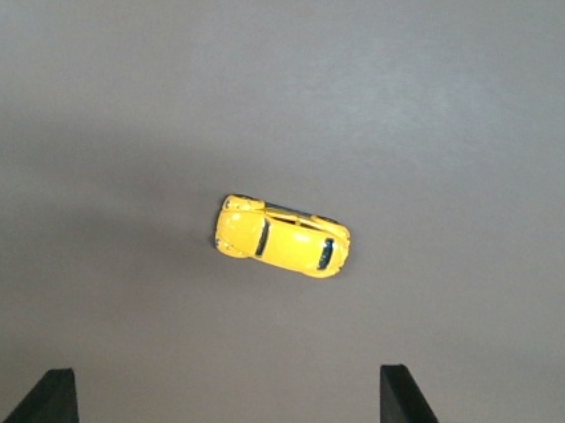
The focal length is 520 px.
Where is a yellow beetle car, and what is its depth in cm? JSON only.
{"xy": [277, 236], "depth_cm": 37.5}
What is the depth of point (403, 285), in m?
0.42
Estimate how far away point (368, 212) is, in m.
0.41
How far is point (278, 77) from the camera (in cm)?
40.2
